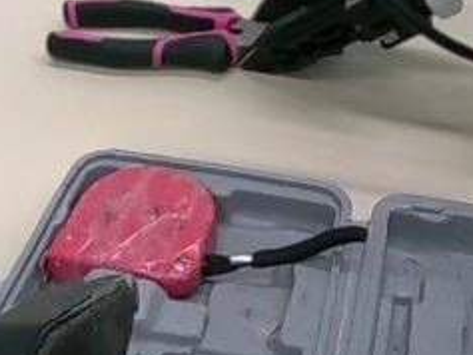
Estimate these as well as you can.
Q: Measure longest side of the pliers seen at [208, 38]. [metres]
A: 0.104 m.
